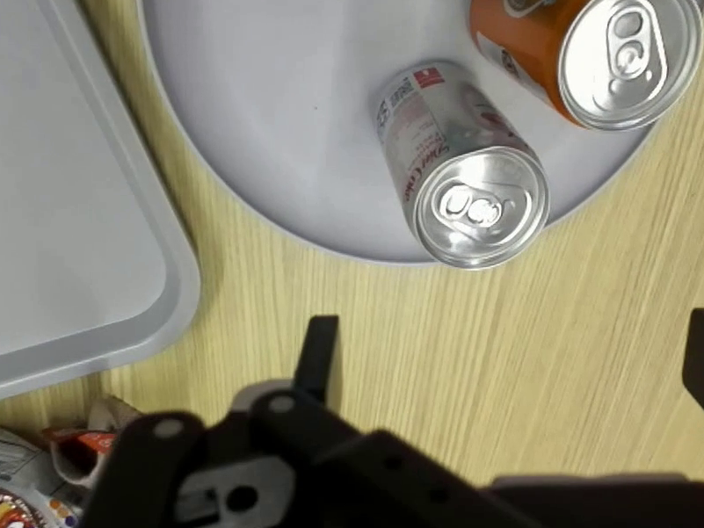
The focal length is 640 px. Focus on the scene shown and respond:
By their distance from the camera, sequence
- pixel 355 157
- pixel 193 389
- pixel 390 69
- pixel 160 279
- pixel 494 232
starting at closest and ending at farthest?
pixel 494 232
pixel 390 69
pixel 355 157
pixel 160 279
pixel 193 389

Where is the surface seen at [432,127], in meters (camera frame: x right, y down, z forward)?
(0.032, -0.054, 0.250)

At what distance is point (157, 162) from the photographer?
13.16 inches

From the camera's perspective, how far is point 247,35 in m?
0.30

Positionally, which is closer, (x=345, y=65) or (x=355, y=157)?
(x=345, y=65)

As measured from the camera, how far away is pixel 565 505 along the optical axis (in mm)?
87

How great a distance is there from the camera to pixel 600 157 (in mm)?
343

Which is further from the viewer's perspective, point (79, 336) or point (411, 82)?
point (79, 336)

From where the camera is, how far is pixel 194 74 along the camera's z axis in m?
0.30

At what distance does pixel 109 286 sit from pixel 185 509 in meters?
0.29

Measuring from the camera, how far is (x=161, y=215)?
330mm

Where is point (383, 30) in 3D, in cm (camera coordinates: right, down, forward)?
(1.5, -11.2, 30.8)

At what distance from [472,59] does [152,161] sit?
0.17 metres

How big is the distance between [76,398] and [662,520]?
0.39 m

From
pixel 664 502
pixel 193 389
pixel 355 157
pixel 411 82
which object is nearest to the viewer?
pixel 664 502

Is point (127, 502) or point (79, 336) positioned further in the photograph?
point (79, 336)

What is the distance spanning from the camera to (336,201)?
348mm

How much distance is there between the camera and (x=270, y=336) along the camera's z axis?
1.300 feet

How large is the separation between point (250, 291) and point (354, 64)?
0.469 feet

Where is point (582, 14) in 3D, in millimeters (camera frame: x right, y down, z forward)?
(77, -84, 211)

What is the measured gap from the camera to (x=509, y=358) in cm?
42.5

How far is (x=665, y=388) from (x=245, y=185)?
1.107ft

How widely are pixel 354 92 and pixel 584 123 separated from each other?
12.9cm
